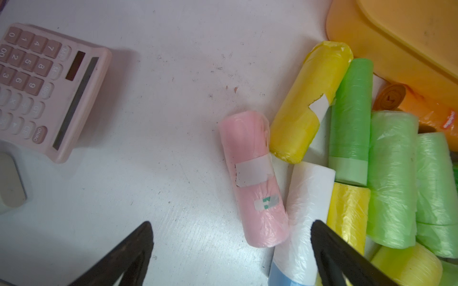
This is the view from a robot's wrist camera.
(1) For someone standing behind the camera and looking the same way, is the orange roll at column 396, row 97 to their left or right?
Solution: Right.
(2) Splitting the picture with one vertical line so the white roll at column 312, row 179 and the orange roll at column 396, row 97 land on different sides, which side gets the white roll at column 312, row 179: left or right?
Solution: Left.
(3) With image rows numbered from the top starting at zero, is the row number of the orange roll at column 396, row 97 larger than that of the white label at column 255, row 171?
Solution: No.
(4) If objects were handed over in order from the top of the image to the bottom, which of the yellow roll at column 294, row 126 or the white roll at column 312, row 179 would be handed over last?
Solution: The white roll.
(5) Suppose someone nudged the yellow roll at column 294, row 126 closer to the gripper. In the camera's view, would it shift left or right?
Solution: Left.
